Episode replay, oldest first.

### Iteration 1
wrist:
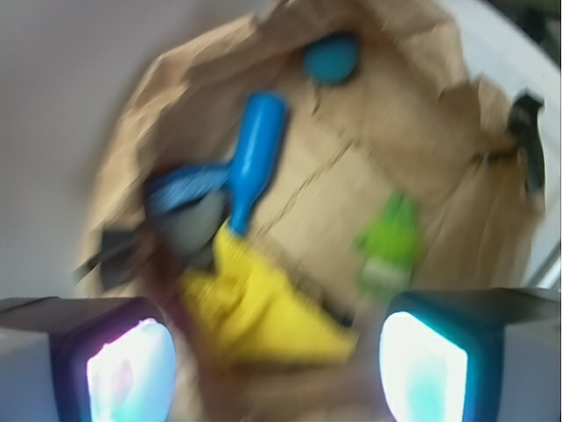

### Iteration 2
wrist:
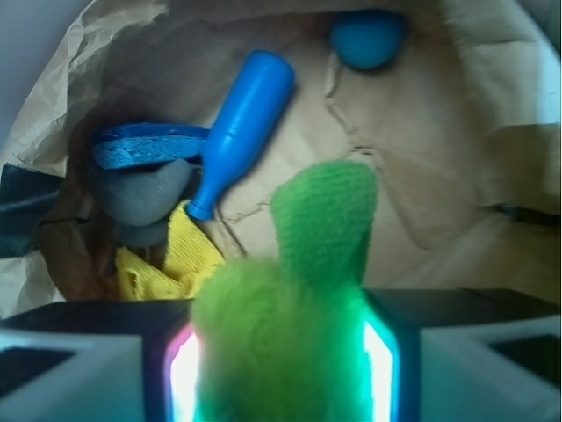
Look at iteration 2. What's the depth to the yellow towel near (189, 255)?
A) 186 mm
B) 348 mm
A) 186 mm
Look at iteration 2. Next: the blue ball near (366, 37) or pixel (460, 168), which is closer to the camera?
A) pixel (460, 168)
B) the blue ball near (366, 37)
B) the blue ball near (366, 37)
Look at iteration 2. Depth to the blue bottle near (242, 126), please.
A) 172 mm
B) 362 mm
A) 172 mm
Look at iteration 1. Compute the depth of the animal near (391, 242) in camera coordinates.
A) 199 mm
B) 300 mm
A) 199 mm
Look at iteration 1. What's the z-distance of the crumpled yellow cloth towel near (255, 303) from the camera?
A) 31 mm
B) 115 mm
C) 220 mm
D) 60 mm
C) 220 mm
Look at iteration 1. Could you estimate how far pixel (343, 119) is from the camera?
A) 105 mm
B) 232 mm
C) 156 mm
B) 232 mm
